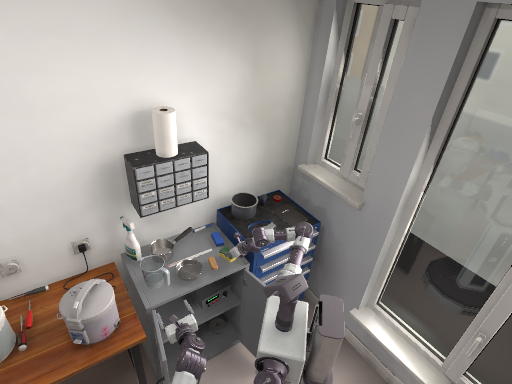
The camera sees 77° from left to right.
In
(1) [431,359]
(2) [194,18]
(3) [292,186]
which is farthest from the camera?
(3) [292,186]

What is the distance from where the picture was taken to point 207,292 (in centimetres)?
204.5

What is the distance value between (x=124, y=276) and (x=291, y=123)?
1.478m

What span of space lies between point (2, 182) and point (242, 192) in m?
1.273

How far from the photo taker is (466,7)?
1.273m

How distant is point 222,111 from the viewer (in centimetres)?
183.7

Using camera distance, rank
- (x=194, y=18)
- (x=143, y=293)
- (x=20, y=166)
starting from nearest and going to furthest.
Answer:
(x=20, y=166)
(x=194, y=18)
(x=143, y=293)

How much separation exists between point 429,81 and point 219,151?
1161 millimetres

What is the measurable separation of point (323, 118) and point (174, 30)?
1.107m

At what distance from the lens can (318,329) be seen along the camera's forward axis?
3.620ft

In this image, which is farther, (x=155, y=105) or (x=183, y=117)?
(x=183, y=117)

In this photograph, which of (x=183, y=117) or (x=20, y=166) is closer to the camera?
(x=20, y=166)

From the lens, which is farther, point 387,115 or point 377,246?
point 377,246

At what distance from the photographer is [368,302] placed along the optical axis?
7.426 feet

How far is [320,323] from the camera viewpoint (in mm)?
1326

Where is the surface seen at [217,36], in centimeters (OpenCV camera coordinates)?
(-19.3, -78.0, 160.7)

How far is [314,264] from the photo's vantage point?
253.0 cm

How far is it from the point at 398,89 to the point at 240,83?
32.80 inches

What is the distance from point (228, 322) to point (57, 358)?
1214 mm

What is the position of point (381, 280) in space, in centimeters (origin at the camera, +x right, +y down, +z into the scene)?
(82.7, 58.3, 211.2)

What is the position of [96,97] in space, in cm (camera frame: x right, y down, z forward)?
(-71.1, -42.1, 142.9)

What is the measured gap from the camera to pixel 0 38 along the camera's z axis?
1.156 m

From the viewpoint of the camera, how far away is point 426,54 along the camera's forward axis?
1441mm
